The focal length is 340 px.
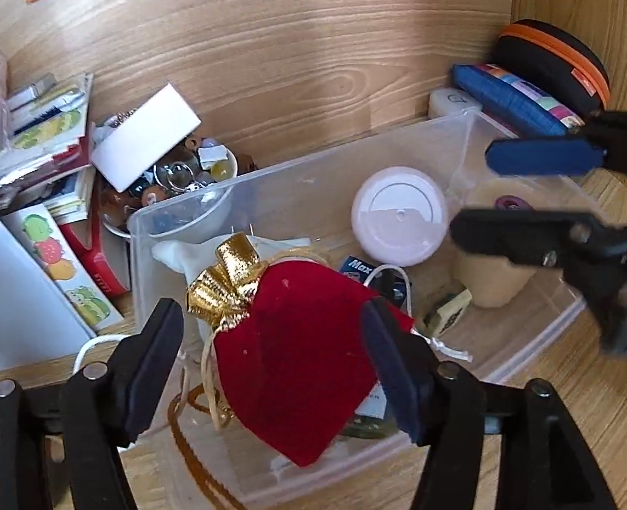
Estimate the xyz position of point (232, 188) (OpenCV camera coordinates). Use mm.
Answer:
(-47, -39, 189)

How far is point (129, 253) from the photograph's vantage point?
0.242 m

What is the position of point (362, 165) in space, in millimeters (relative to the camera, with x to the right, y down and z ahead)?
(33, -58, 216)

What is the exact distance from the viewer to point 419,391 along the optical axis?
75mm

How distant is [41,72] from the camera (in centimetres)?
16.1

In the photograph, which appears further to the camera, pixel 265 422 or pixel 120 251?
pixel 120 251

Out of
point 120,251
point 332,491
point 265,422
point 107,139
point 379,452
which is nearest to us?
point 379,452

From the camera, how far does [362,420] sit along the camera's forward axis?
13.1 cm

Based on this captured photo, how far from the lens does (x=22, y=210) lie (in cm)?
12.9

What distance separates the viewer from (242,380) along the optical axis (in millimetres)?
118

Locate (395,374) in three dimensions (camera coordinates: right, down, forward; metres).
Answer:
(0.023, 0.033, 0.087)

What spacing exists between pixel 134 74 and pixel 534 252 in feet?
0.890

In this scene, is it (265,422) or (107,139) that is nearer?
(265,422)

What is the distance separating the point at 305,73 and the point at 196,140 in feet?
0.390

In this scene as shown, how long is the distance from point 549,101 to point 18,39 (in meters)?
0.483

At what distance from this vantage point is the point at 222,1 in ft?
0.644

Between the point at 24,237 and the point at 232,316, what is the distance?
0.441ft

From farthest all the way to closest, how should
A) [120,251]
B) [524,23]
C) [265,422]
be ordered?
[524,23] > [120,251] > [265,422]

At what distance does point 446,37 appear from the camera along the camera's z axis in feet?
1.005

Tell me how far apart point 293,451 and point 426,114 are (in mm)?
383

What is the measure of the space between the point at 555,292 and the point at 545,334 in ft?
0.418

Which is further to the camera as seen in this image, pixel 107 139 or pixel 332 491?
pixel 107 139

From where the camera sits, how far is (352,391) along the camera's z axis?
125 millimetres
